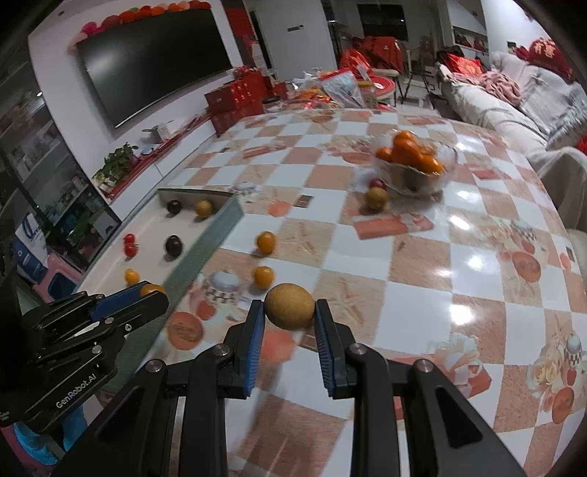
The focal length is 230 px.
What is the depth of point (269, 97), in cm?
236.5
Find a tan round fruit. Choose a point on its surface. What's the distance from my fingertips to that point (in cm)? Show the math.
Where the fingertips would meet: at (289, 313), depth ≈ 12.9 cm
Tan round fruit: at (288, 303), depth ≈ 10.8 cm
Ahead = object depth − fingertip depth = 10.8 − 12.9 = -2.1 cm
Right of the fingertips ≈ -0.1 cm
Down from the fingertips ≈ -1.1 cm
Distance = √(ahead² + right² + down²) = √((-2.1)² + (-0.1)² + (-1.1)²) = 2.4 cm
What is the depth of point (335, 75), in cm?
67.7
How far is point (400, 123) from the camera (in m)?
0.383
